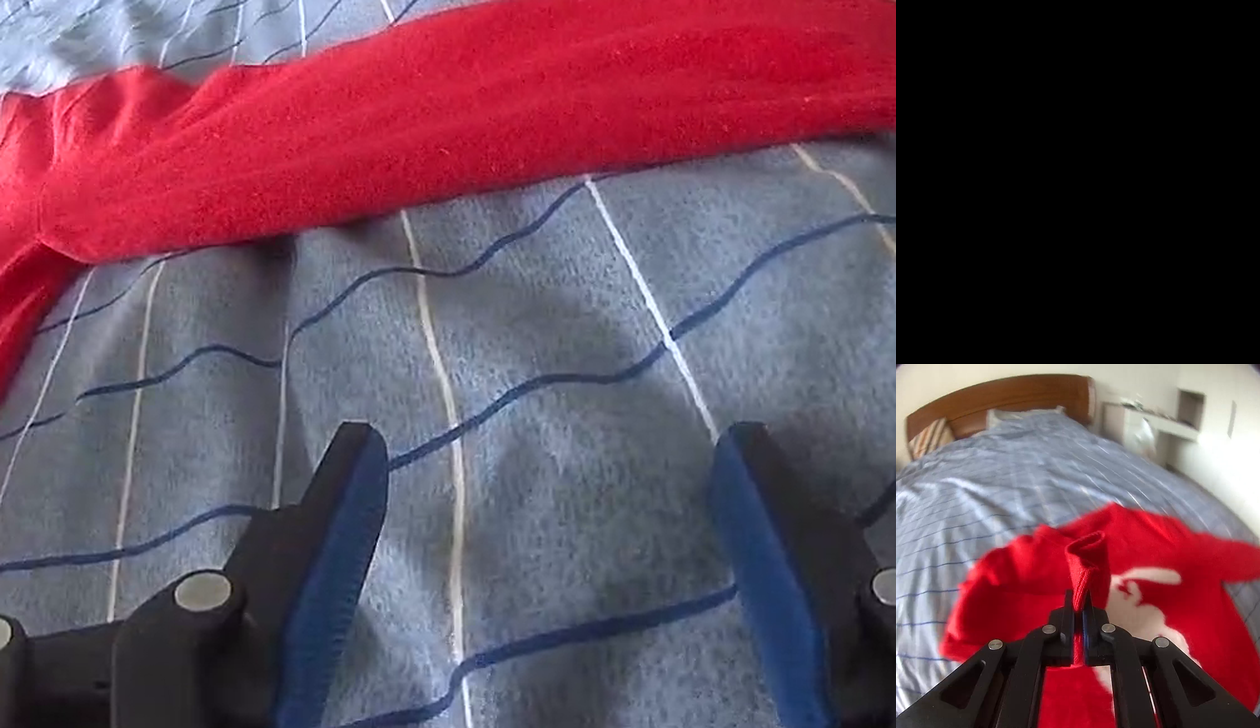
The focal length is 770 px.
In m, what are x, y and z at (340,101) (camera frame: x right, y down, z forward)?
(-0.038, -0.088, 0.250)

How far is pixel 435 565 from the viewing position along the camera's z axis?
0.423ft

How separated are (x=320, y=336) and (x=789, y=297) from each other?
0.351 feet

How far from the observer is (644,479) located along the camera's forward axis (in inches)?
4.69

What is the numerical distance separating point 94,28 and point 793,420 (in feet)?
2.063

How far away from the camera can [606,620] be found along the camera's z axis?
10.7 centimetres

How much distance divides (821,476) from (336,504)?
68 millimetres

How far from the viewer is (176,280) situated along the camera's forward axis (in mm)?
222

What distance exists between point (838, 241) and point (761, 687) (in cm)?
7.9

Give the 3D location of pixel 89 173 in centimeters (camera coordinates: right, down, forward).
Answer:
(-16.1, -7.8, 30.9)

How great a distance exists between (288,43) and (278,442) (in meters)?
0.231

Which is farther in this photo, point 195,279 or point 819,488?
point 195,279

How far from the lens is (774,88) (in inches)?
6.43

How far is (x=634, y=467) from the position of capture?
122 mm

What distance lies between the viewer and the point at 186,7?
0.463m

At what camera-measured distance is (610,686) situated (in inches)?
3.93

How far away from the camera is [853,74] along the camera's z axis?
6.19 inches

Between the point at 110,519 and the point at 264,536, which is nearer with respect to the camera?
the point at 264,536

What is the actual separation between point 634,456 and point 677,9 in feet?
0.477

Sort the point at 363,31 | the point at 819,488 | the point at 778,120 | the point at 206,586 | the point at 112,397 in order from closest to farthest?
the point at 206,586, the point at 819,488, the point at 778,120, the point at 112,397, the point at 363,31

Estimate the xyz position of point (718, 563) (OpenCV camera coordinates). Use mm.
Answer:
(38, 30, 104)

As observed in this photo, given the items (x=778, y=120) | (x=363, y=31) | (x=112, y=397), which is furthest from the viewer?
(x=363, y=31)

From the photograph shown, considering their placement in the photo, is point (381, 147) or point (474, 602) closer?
point (474, 602)
